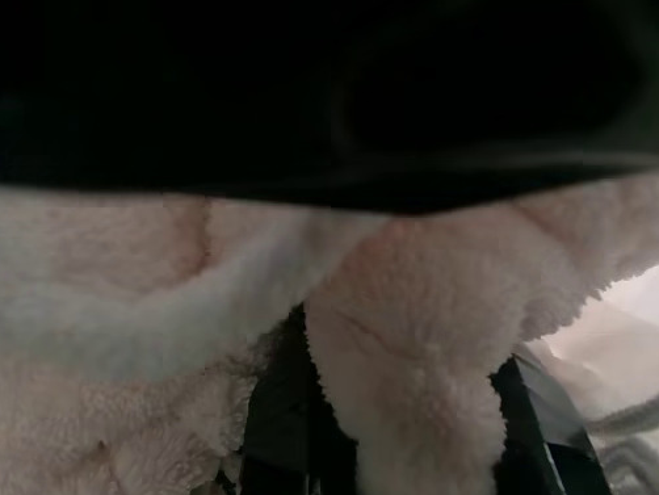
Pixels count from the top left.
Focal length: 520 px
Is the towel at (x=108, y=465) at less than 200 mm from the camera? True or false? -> true
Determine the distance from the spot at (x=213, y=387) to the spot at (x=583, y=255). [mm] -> roughly 55 mm
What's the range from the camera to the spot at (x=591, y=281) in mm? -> roughly 64 mm
